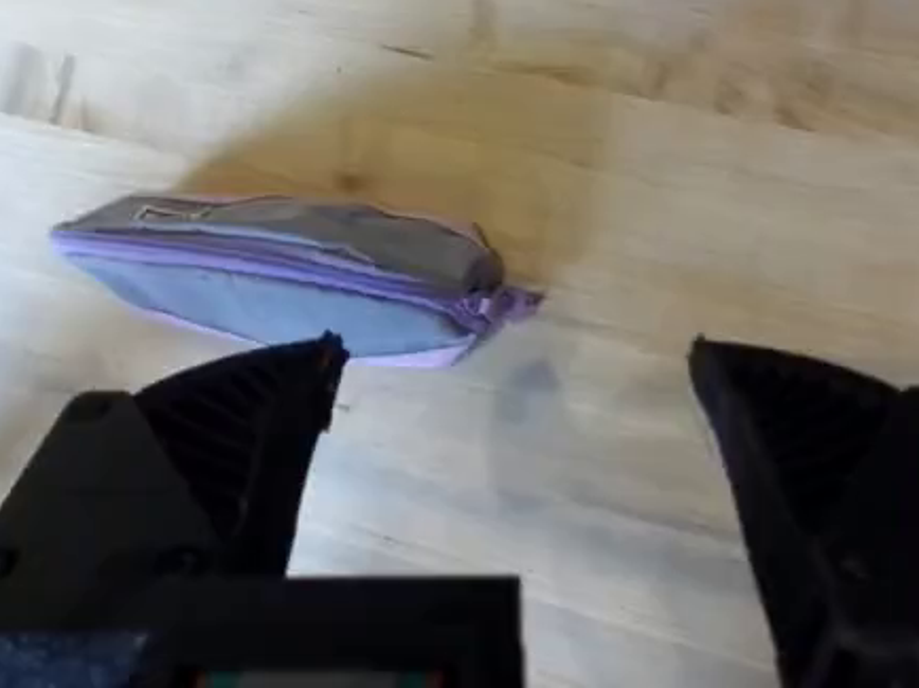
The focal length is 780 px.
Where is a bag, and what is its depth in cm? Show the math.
Pixel: (282, 280)
Opposite edges: (54, 231), (530, 310)
Size in pixels = sqrt((530 - 54)^2 + (310 - 231)^2) = 483 px
Actual size: about 24.4 cm
Distance from the camera = focal length * actual size / size in pixels = 780 * 24.4 / 483 = 39.4 cm
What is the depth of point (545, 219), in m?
0.440
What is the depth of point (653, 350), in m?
0.423
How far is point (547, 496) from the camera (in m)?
0.422
